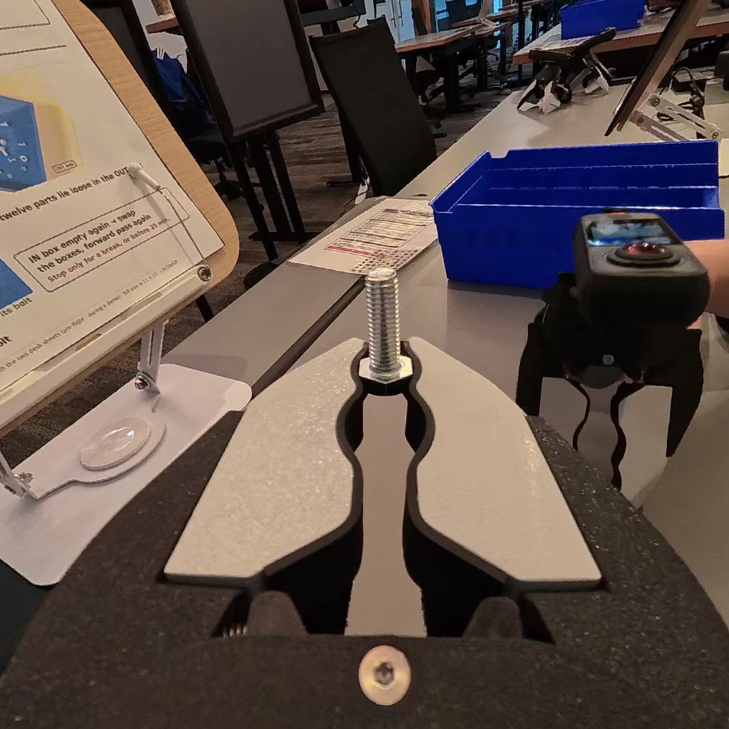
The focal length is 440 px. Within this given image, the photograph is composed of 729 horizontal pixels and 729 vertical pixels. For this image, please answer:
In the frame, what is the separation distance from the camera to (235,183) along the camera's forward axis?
3.758 m

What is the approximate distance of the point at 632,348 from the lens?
231 millimetres

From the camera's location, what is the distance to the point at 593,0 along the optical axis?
165.5 centimetres

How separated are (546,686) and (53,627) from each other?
0.062 meters

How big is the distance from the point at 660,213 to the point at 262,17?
808 mm

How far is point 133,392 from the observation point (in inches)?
19.07

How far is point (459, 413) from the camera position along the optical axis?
3.74 inches

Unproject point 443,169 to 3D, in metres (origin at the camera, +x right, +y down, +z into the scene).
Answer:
(0.197, -0.473, 1.055)

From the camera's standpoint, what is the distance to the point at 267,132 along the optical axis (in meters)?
0.893

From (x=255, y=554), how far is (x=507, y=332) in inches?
16.72

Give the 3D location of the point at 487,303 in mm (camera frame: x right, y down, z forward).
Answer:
(145, -71, 500)

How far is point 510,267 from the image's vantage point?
50.1 cm

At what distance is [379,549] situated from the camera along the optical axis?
0.291m
